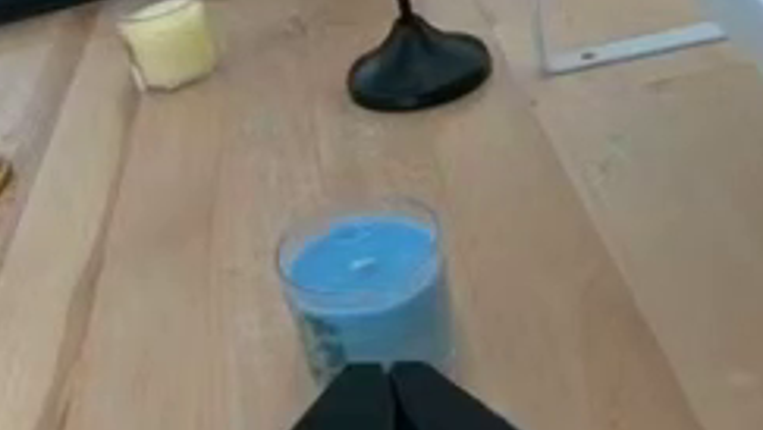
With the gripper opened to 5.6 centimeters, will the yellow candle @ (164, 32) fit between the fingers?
Yes.

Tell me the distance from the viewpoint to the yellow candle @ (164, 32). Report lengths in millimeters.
About 544 millimeters.

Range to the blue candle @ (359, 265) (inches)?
About 12.1 inches.

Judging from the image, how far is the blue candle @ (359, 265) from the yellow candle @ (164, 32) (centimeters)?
About 27.6 centimeters.

